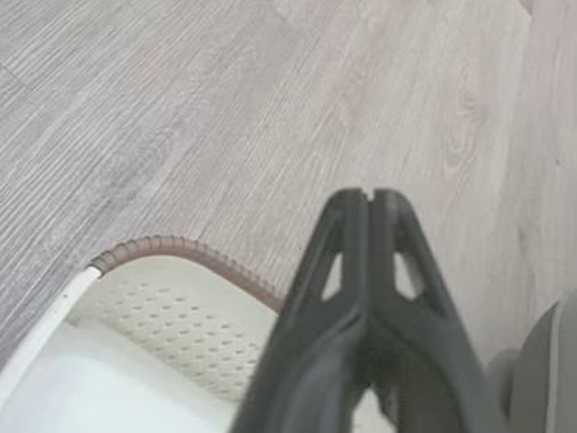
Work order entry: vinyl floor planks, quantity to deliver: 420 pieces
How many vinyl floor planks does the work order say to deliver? 420 pieces
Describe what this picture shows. A dark gripper points down over a pale wood-grain floor, with a cream and white object with a dimpled surface and a ribbed brownish edge at the lower left and part of a grey object at the lower right.
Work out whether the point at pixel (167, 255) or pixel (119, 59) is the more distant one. pixel (119, 59)
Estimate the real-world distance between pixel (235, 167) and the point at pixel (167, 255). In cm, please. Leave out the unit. 26.3
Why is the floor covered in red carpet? It isn't; the floor is a pale, greyish wood-grain surface.
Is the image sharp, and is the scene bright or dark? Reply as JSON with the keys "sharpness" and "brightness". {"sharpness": "somewhat blurry", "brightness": "bright"}
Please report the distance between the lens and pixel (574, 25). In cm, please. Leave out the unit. 146.5
